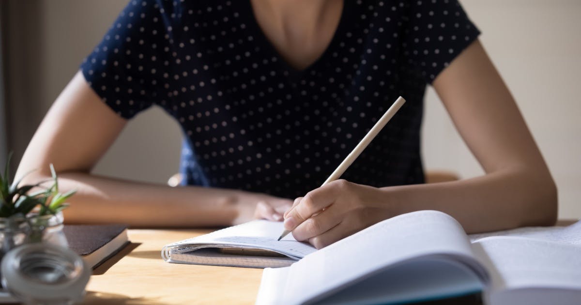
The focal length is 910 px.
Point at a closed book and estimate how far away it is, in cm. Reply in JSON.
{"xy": [96, 241], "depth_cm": 82.6}
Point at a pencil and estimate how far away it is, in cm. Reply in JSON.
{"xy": [361, 146], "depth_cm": 84.6}
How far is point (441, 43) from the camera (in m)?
1.130
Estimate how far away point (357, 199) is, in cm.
84.9
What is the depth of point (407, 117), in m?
1.241
